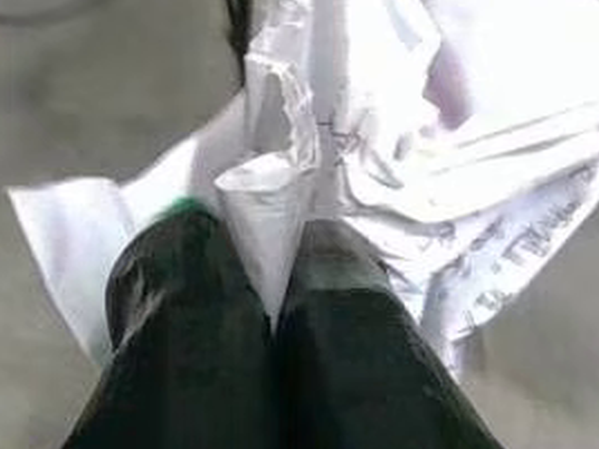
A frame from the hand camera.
From where this photo was taken, how far away is the spot at pixel <238, 280> (cm)? Roughly is fine. Say it as you would aloud.
Answer:
Eight centimetres
From where this photo was taken, how far away is the crumpled white paper wrapper at <439, 132> (cm)? Roughly is fine. Say it as you would aloud.
Answer:
Ten centimetres
From where this photo was taken, how far away is the spot at pixel <238, 204> (cm)? Roughly is fine. Say it as you would aloud.
Answer:
Eight centimetres
From where this photo was taken, how far away is the spot at pixel <260, 349> (cm)? Roughly is fine. Say it as you would aloud.
Answer:
Seven centimetres
From where this photo was taken, how far away is the spot at pixel <562, 331> (cm)? Roughly is fine. Say it as you would aloud.
Answer:
Eighty-eight centimetres
From where this photo was taken, how far away is the spot at pixel <539, 231> (cm)? Roughly is fine. Say it as you would aloud.
Answer:
Eleven centimetres
Estimate the camera's range to the spot at pixel <25, 148>. Answer in cm. Roughly is fine. Say it as you would aloud.
Answer:
Ninety-six centimetres
